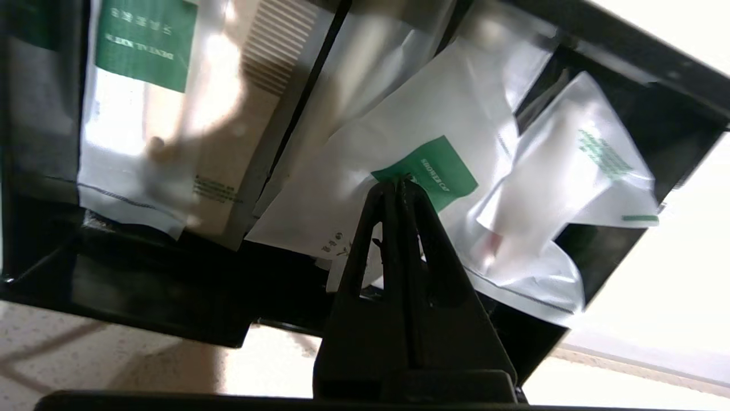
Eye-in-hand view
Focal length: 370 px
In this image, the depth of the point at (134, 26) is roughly 113 mm.
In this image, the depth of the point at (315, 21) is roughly 123 mm.
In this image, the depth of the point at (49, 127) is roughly 122 mm.
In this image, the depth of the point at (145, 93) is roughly 123 mm.
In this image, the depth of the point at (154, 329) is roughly 130 mm.
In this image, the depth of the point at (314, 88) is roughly 133 mm.
